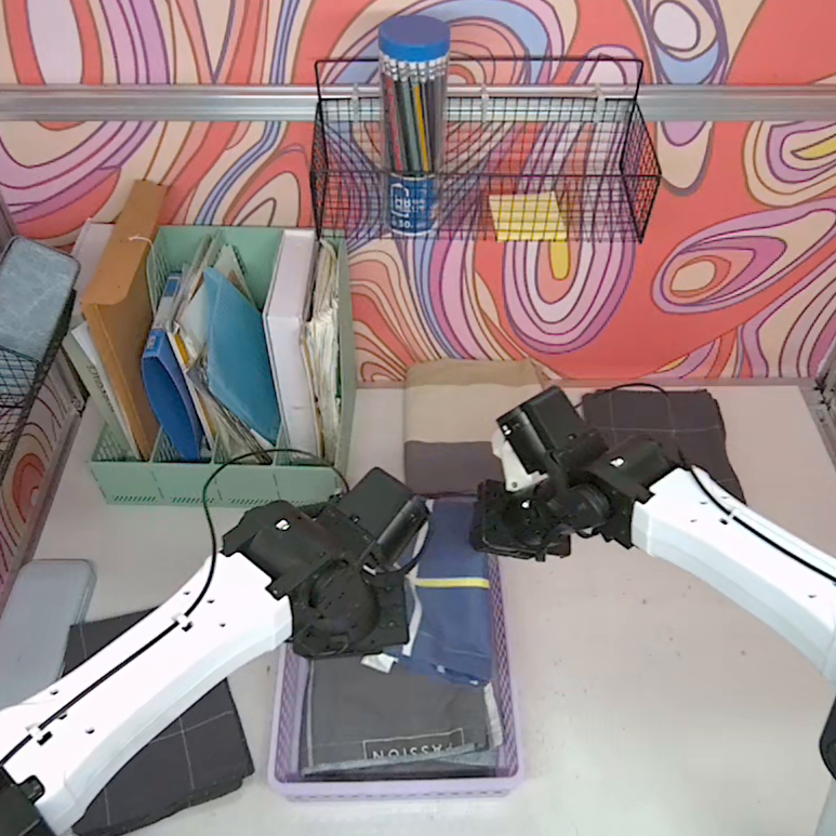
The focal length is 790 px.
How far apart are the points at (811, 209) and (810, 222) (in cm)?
2.1
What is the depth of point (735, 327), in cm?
119.9
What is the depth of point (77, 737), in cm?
43.4
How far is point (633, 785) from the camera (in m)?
0.853
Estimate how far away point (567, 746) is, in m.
0.882
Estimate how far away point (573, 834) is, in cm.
82.7
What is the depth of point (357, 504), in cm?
60.3
